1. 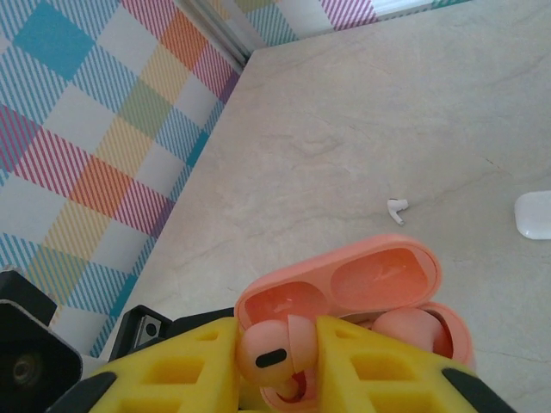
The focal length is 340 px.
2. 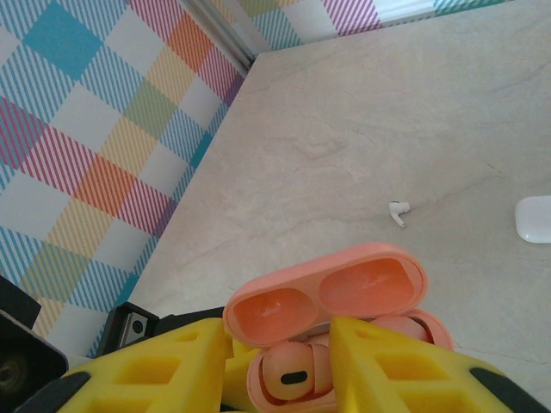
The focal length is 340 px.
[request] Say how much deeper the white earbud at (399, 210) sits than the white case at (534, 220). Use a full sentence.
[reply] The additional distance from the camera to the white earbud at (399, 210), beyond the white case at (534, 220), is 9 centimeters.
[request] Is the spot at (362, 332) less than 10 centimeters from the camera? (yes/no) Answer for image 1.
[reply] Yes.
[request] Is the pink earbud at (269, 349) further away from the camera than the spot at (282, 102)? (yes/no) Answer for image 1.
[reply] No.
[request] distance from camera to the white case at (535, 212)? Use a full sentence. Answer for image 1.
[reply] The z-distance from the camera to the white case at (535, 212) is 30 centimeters.
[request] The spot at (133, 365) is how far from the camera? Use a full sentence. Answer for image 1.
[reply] The spot at (133, 365) has a depth from the camera of 7 centimeters.
